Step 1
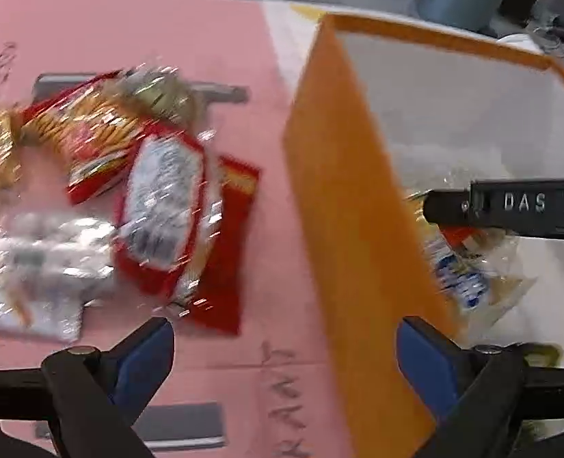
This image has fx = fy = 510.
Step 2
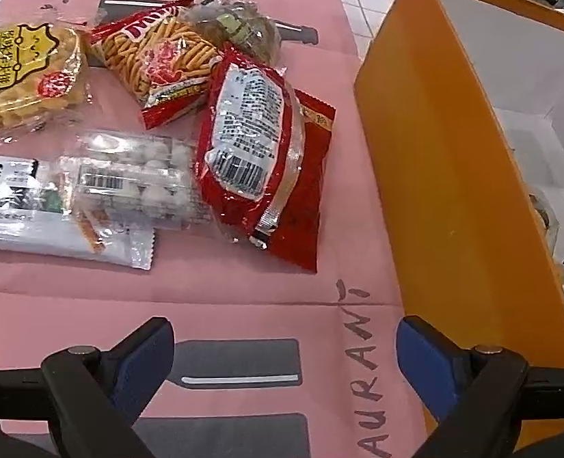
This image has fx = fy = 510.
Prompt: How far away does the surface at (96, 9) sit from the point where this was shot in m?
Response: 0.364 meters

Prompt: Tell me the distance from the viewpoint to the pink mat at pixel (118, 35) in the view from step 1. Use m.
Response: 0.446 meters

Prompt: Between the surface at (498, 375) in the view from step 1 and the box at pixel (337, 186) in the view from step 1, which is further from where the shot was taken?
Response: the box at pixel (337, 186) in the view from step 1

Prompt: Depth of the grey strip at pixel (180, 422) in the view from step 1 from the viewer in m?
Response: 0.260 meters

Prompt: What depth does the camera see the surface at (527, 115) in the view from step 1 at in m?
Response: 0.406 meters

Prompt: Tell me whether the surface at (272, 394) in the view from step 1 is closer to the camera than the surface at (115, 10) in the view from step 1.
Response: yep

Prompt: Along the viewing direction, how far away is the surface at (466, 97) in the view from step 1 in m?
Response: 0.384 meters

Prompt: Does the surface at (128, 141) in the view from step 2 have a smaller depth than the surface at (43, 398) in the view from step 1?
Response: nope

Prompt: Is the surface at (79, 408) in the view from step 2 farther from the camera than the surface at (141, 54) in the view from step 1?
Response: nope

